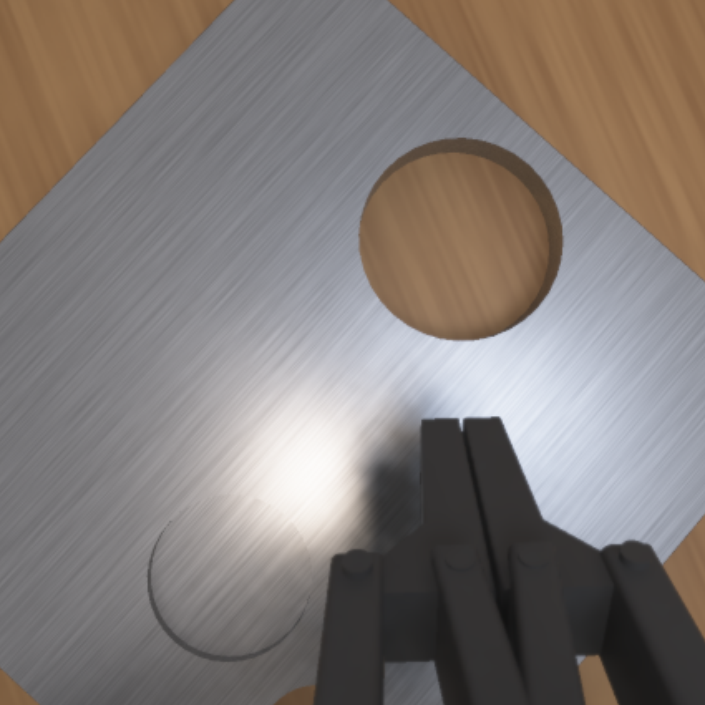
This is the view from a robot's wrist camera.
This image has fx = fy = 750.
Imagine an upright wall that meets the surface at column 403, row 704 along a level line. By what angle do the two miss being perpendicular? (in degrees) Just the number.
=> 0
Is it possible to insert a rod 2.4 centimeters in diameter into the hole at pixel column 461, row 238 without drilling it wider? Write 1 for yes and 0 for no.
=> 1
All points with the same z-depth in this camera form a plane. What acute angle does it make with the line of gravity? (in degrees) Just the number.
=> 89
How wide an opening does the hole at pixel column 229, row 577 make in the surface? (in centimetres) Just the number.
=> 3.9
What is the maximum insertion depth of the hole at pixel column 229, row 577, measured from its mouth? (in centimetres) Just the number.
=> 0.3
